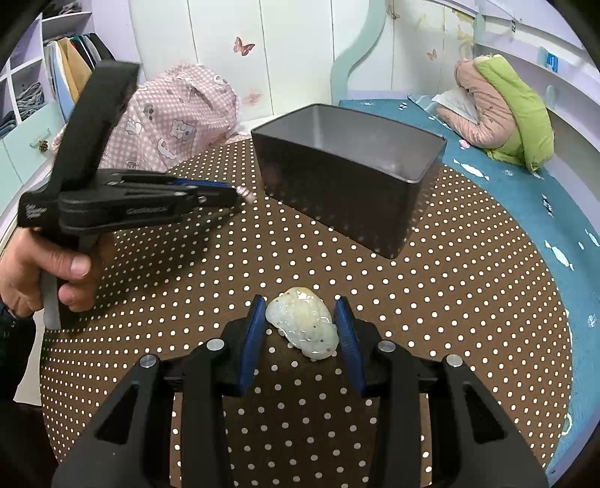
Can you tell how far the spot at pixel <194, 292> is from the camera?
Answer:
6.3 in
Where along the depth axis is the spot at pixel <423, 259>, counting from the camera?
Answer:
6.2 in
Find the depth of the spot at pixel <251, 127>.
Answer:
46.0 in
I need to know which is nearer the camera, the spot at pixel <169, 330> or the spot at pixel <213, 244>.
Answer:
the spot at pixel <169, 330>
Need the closer of the spot at pixel <469, 277> and the spot at pixel <401, 68> to the camera.
Answer:
the spot at pixel <469, 277>
What's the spatial distance between the spot at pixel <194, 292> and the spot at pixel <423, 259>?
Answer:
6.9 in
